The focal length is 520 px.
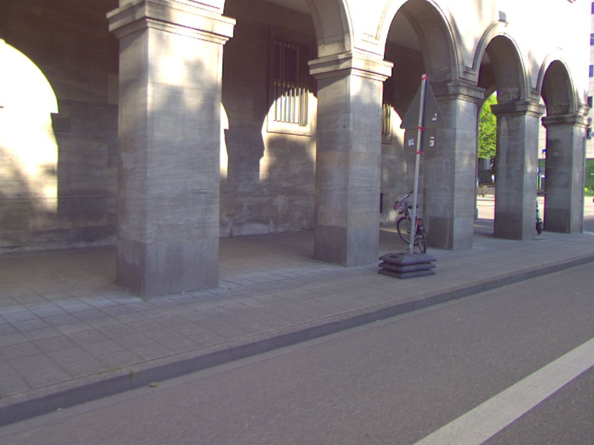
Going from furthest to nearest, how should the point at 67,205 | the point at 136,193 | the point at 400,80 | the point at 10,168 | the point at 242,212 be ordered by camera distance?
the point at 400,80, the point at 242,212, the point at 67,205, the point at 10,168, the point at 136,193

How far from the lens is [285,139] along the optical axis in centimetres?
1235

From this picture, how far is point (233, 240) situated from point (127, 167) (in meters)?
4.58

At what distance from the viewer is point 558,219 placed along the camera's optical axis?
55.5 ft

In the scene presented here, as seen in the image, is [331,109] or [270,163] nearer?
[331,109]

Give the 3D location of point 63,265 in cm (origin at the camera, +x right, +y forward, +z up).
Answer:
(-333, 708, -60)

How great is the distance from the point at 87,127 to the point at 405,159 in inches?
404

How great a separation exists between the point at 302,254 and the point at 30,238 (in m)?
4.63

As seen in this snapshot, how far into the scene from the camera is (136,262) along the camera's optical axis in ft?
19.7

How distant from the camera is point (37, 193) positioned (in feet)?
26.6

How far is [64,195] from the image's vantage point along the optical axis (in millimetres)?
8439

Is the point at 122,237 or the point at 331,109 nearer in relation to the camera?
the point at 122,237

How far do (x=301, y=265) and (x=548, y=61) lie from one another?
991cm

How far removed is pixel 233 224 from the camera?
11.3m

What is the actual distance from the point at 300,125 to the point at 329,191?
13.8 ft

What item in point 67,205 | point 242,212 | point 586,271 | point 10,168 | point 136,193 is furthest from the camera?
point 242,212

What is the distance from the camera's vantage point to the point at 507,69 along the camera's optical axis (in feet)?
45.4

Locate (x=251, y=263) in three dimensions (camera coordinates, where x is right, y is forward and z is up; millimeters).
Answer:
(-727, 8225, -614)

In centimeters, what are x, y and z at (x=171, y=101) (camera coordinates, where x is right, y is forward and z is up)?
(-148, 594, 138)

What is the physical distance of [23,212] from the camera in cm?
795

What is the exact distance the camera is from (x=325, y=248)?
9.00 m

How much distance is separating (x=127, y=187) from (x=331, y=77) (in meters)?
4.19

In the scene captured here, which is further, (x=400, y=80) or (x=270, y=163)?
(x=400, y=80)
